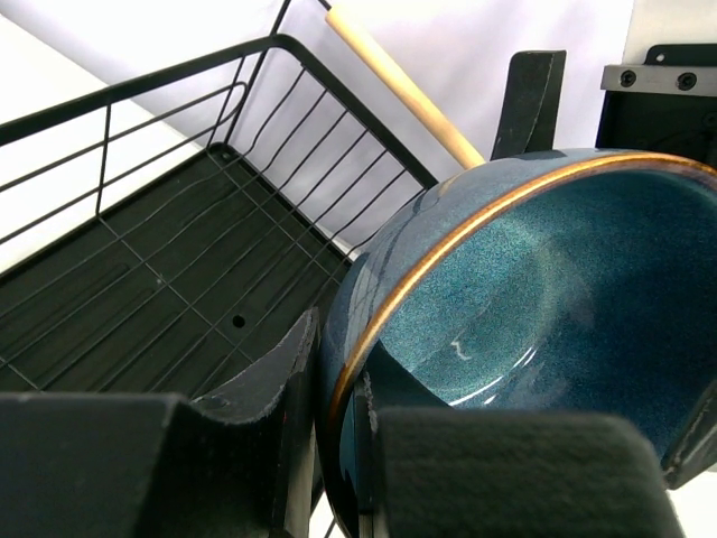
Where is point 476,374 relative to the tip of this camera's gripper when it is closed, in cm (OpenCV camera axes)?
(5.6, 2.5, 3.4)

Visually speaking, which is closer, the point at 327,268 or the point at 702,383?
the point at 702,383

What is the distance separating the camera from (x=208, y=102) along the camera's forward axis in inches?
17.71

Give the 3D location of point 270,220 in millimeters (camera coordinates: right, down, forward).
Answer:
(-92, -55, 470)

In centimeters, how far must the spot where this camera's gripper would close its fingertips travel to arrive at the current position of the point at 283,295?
29.9

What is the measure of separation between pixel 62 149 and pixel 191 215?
12.5 centimetres

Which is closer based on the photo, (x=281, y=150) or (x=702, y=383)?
(x=702, y=383)

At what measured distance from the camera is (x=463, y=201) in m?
0.102

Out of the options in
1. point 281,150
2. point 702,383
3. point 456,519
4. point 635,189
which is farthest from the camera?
point 281,150

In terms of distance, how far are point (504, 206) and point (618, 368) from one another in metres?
0.116

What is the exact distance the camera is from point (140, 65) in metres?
0.477

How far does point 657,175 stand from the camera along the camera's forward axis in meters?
0.117

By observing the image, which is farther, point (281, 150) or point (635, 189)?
point (281, 150)

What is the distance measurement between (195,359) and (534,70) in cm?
32.3

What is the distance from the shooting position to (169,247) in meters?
0.398

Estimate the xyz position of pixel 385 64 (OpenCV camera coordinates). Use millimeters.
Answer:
(25, -177, 373)

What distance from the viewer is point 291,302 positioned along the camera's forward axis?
17.47 inches

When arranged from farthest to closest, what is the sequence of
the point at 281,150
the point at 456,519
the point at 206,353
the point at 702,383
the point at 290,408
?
the point at 281,150, the point at 206,353, the point at 702,383, the point at 290,408, the point at 456,519

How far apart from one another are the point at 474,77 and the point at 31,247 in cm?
41.1

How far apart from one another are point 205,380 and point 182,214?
0.525ft

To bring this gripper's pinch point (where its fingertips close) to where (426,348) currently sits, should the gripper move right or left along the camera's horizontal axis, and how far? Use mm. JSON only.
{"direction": "right", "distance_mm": 33}

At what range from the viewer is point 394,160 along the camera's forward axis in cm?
43.1

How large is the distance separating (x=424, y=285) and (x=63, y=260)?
31.5 centimetres

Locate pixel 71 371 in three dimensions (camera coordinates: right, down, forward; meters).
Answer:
(-0.207, 0.072, 0.315)

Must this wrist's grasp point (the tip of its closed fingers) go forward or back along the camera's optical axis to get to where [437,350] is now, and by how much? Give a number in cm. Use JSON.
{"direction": "forward", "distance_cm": 2.6}

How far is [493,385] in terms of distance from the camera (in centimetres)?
18.4

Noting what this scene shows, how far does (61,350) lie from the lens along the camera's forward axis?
31.7cm
